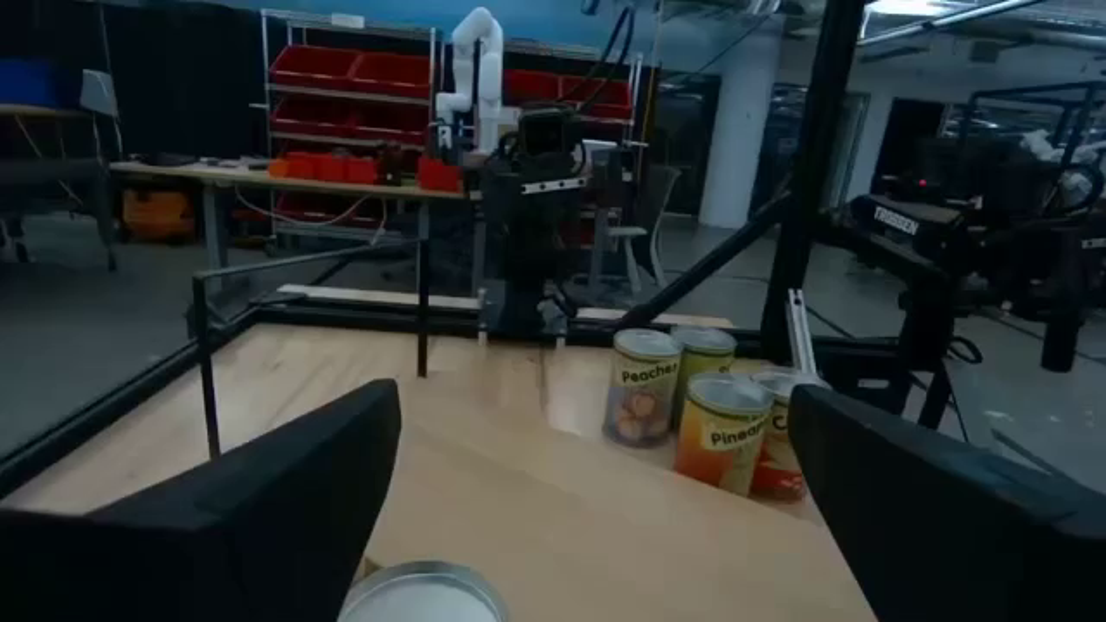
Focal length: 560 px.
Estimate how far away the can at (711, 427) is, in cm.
43.9
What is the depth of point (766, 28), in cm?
500.7
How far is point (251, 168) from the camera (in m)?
3.179
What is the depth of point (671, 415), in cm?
58.2
